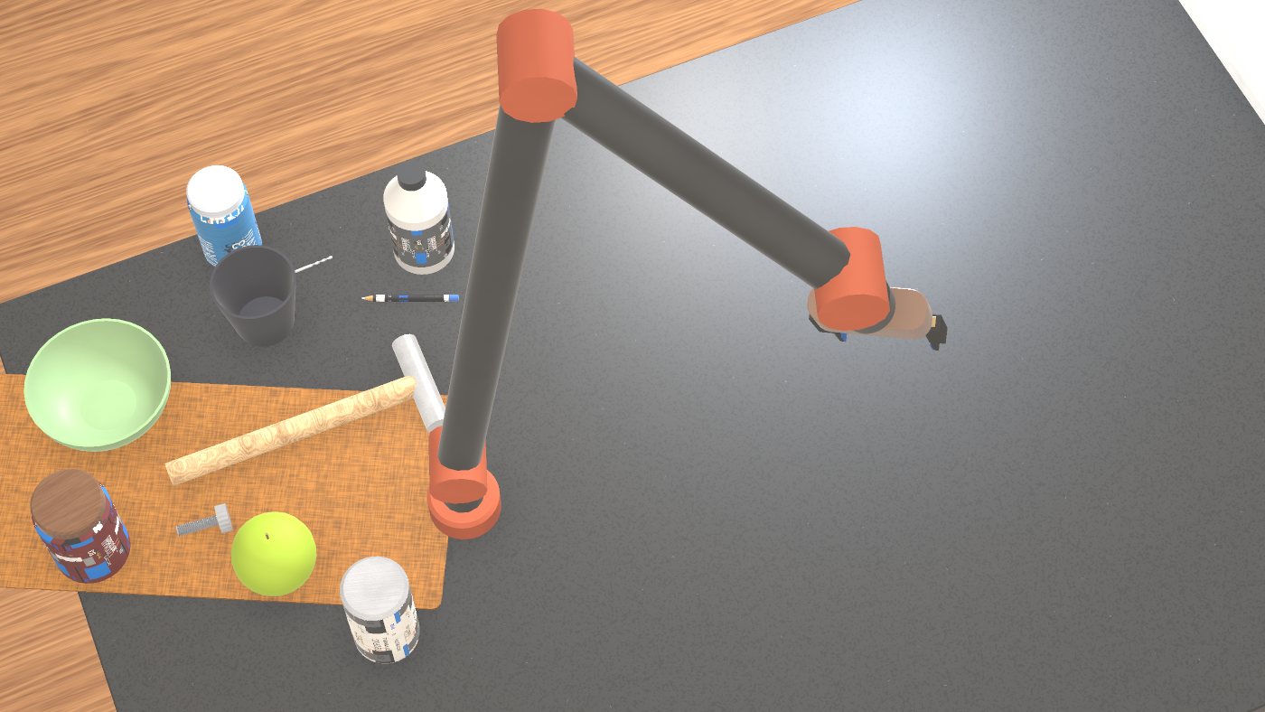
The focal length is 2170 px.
Operator: what is distance of pixel (679, 138) to the camera
I need it in centimetres. Answer in JSON.
Robot: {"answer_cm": 161}
Operator: How much distance separates the camera from the bottle at (418, 220) in centimetres? Answer in JSON.
Robot: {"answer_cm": 229}
Operator: Pixel (416, 667) to the jar at (221, 212), how far in centimetres? Answer in JSON.
Robot: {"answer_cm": 52}
Operator: Estimate, in the real 3D scene, the distance from the bottle at (418, 220) to the bowl at (98, 384). I need it in centimetres. Answer in JSON.
Robot: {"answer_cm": 38}
